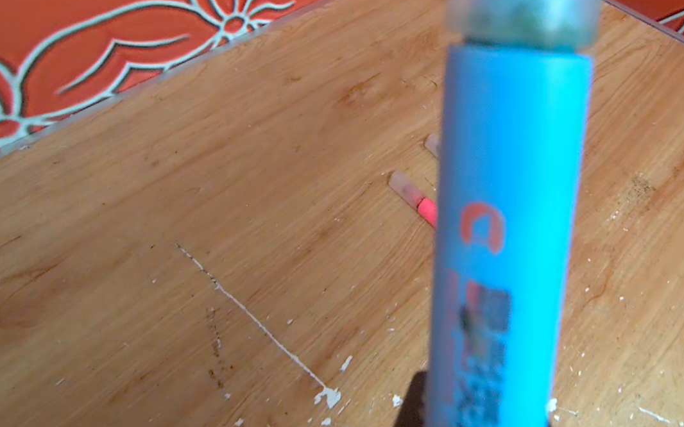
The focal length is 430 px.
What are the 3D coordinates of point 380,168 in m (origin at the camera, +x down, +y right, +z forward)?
(-0.040, 0.039, 0.413)

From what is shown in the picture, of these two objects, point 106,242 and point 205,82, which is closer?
point 106,242

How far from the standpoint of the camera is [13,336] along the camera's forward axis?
0.39 metres

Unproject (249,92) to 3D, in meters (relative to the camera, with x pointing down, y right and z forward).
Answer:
(-0.123, -0.092, 0.489)

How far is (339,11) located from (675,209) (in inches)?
17.51

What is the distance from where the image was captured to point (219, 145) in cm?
45.7

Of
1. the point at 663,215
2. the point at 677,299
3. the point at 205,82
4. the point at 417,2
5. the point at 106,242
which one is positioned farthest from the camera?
the point at 417,2

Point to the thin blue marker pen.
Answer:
(509,176)

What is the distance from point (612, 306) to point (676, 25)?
465 millimetres

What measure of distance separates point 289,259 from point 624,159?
32.2 cm

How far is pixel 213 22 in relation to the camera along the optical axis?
1.782 ft

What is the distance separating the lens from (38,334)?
388 millimetres

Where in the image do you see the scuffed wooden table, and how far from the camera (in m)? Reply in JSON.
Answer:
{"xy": [102, 308], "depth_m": 0.390}

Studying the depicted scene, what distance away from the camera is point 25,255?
1.393 ft

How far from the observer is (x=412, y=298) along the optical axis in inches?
13.61

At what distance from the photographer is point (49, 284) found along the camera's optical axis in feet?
1.34

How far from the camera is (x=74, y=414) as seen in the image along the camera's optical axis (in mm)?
353

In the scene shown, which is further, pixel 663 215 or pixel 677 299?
pixel 663 215

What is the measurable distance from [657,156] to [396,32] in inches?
12.94
